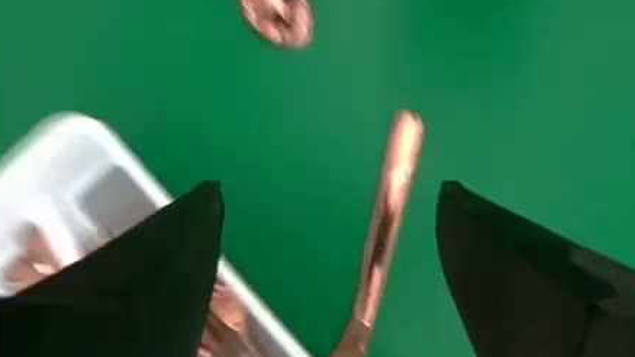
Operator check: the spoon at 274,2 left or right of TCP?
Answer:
Left.
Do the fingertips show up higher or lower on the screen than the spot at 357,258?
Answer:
Higher.
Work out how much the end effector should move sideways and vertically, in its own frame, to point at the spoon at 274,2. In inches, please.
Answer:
Left 0.6 inches / up 0.9 inches.
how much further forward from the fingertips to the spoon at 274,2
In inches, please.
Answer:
7.0 inches.
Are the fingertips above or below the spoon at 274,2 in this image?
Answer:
Below.
